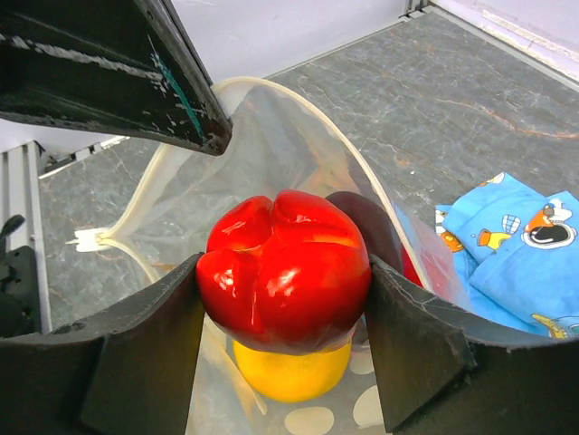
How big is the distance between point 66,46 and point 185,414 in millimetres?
116

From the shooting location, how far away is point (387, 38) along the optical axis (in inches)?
23.21

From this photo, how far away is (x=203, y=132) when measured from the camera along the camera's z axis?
0.131 metres

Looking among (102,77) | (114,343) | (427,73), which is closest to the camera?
(114,343)

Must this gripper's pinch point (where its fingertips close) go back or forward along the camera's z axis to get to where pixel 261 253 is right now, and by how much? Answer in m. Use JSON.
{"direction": "back", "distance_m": 0.029}

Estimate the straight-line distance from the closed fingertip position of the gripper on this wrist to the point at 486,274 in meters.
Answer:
0.250

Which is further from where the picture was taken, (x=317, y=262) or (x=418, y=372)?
(x=317, y=262)

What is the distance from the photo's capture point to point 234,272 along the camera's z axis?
11.3 centimetres

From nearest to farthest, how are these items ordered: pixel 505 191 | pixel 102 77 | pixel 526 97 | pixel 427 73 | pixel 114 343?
pixel 114 343 < pixel 102 77 < pixel 505 191 < pixel 526 97 < pixel 427 73

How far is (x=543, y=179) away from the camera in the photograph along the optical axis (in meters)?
0.394

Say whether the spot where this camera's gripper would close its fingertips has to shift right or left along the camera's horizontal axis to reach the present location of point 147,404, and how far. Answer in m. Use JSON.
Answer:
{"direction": "left", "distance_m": 0.032}

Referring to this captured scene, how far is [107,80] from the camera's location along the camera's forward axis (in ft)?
0.358

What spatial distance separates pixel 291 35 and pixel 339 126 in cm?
23.8

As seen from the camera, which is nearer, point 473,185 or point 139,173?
point 473,185

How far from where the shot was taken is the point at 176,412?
0.103 m

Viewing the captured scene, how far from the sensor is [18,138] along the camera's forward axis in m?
0.540

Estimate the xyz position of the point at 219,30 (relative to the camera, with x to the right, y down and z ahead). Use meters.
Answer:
(-0.111, -0.297, 0.554)

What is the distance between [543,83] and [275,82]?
1.252ft

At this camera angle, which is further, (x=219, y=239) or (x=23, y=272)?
(x=23, y=272)

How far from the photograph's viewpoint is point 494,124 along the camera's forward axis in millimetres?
450

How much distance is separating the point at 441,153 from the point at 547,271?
0.625 ft

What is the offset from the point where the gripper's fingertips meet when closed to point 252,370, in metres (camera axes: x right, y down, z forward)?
(-0.020, 0.073, 0.060)

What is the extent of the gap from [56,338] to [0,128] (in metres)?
0.621

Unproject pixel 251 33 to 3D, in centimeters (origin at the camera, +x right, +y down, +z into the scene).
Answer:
(-6.3, -30.5, 58.1)

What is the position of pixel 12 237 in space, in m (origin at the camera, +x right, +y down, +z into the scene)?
(-0.347, 0.024, 0.437)

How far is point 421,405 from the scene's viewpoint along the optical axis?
0.267 ft
